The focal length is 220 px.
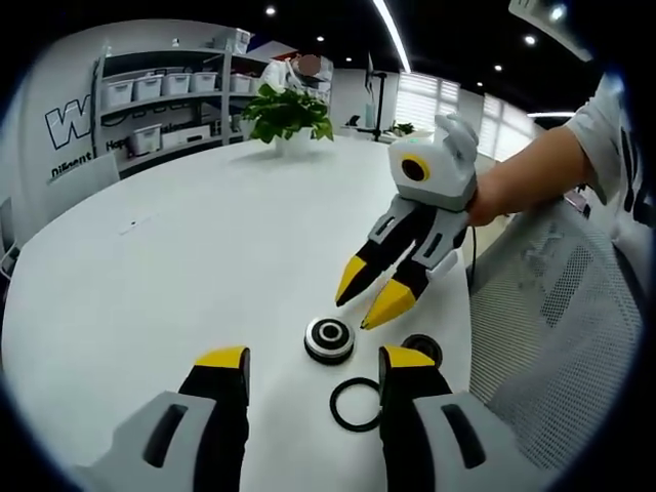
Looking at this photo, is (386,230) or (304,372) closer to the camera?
(304,372)

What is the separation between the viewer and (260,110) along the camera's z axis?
636 mm

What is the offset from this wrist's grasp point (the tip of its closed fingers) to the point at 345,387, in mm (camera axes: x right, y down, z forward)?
(15, 53, 35)

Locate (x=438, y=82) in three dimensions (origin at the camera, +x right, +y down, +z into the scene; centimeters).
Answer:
(266.6, -389.7, 339.0)

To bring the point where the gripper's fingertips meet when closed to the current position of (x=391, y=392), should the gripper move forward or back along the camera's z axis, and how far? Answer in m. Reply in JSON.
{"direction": "back", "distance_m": 0.040}

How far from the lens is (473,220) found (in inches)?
7.41

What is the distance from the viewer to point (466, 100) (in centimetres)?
329.0

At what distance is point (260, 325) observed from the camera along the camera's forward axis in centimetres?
19.5

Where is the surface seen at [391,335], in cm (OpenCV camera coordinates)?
(6.6, 8.4, 19.5)

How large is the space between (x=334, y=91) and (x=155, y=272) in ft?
17.920

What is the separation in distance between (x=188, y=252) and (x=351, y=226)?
265mm

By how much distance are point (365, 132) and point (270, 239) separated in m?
1.876

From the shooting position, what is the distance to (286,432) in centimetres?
11.6

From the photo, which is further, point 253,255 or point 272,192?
point 272,192

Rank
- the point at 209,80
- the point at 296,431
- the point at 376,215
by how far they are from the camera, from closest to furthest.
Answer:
the point at 296,431 → the point at 376,215 → the point at 209,80

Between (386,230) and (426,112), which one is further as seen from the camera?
(426,112)

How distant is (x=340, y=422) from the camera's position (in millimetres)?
121

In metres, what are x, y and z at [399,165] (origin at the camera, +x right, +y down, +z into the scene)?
(0.067, -0.074, 0.174)

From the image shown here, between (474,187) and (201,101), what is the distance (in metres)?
2.868

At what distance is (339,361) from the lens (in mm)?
170

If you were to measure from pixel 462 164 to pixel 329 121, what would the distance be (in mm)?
734

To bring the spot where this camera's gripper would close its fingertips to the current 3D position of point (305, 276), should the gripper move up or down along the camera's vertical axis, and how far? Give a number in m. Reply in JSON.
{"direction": "up", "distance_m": 0.027}

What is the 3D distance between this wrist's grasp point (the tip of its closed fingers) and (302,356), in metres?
0.070

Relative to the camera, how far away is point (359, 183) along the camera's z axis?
567 mm

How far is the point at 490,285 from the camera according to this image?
9.61 inches

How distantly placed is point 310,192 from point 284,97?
47.6 centimetres

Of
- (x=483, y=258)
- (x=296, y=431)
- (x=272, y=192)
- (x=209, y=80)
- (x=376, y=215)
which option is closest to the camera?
(x=296, y=431)
